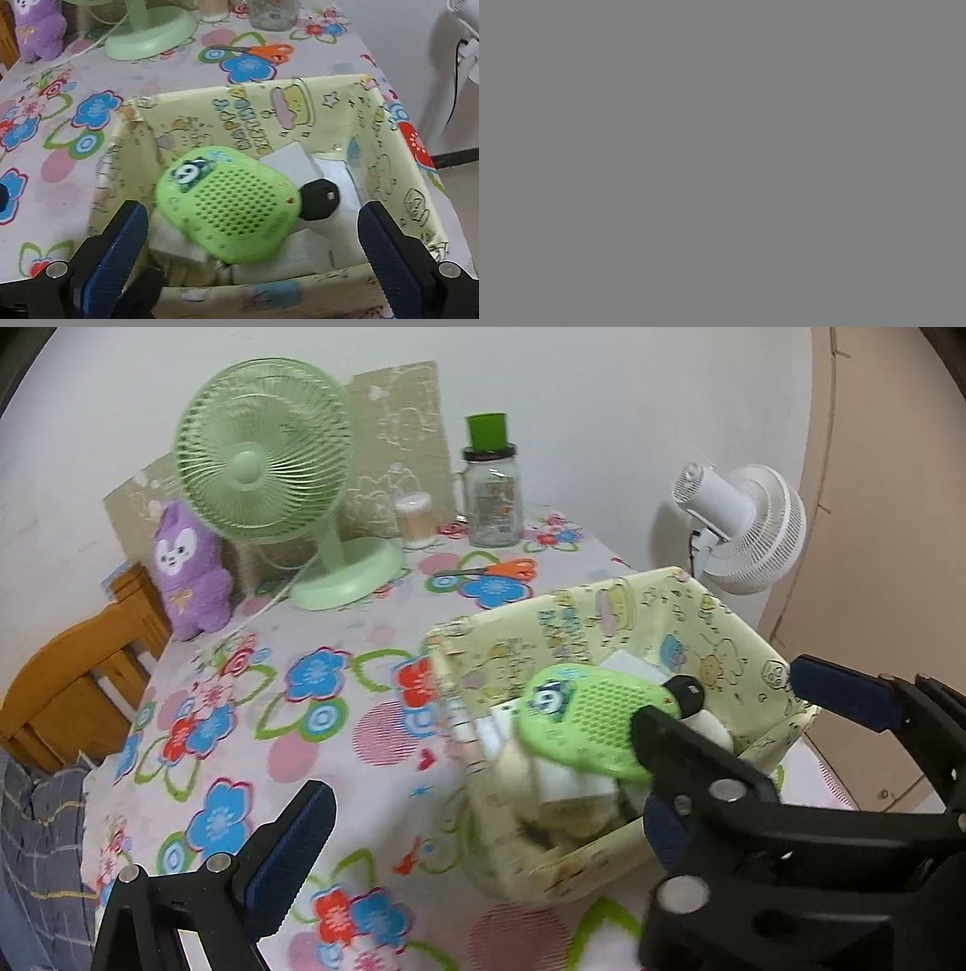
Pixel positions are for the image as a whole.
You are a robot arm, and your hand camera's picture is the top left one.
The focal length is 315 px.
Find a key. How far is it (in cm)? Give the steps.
Position in the image: (318, 199)
Edges: (300, 199), (340, 199)
Size in pixels = 340 - 300 = 40 px
Actual size ~ 2.6 cm
Distance from the camera = focal length * actual size / size in pixels = 315 * 2.6 / 40 = 20.5 cm
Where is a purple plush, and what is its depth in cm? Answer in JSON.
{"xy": [38, 13], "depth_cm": 47.6}
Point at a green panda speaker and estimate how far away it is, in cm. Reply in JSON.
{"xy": [226, 203], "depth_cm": 18.9}
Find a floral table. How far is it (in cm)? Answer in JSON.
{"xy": [61, 160], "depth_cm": 32.9}
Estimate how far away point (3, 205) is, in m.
0.133
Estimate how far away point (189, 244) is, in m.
0.178
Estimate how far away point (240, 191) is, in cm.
19.7
